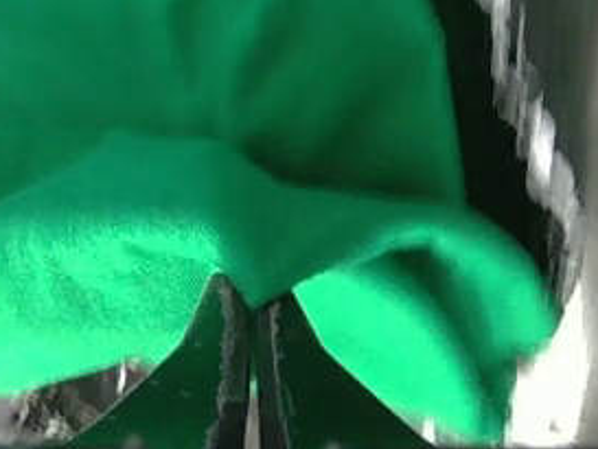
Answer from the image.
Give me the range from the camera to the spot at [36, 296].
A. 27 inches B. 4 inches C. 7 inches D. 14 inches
C. 7 inches
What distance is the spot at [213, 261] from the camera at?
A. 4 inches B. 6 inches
B. 6 inches
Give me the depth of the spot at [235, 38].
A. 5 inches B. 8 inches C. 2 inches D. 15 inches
B. 8 inches
